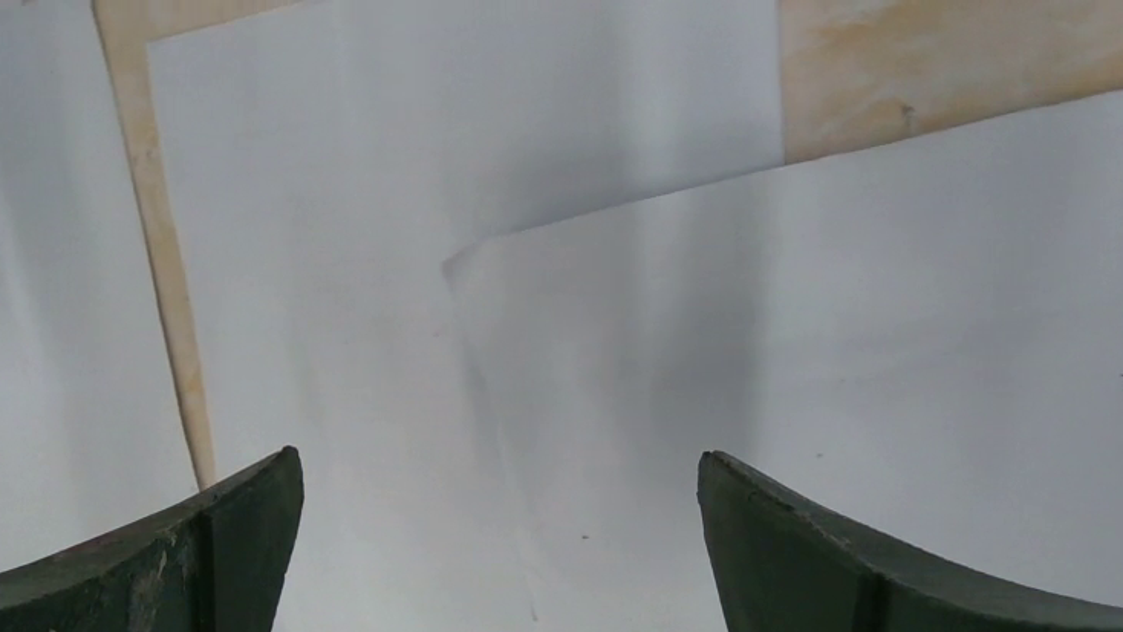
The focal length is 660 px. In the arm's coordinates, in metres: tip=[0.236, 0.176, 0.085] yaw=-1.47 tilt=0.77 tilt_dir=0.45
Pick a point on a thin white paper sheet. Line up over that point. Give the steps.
Thin white paper sheet: pixel (869, 317)
Where the gripper would land: (572, 402)
Gap right in the picture ≈ 0.085 m
Gap up in the picture ≈ 0.031 m
Picture right, in the arm's axes = (cos(yaw), sin(yaw)) = (cos(-1.47), sin(-1.47)) = (0.101, -0.995)
Picture up, in the arm's axes = (-sin(yaw), cos(yaw)) = (0.995, 0.101)
Move = gap right * picture right + gap up * picture up = 0.085 * (0.101, -0.995) + 0.031 * (0.995, 0.101) = (0.039, -0.081) m
Goal = tip + move = (0.236, 0.176) + (0.039, -0.081) = (0.275, 0.095) m
Distance to move = sqrt(0.039^2 + (-0.081)^2) = 0.090 m
Lined up to begin with (within 0.02 m)? 0.090 >= 0.02, so no
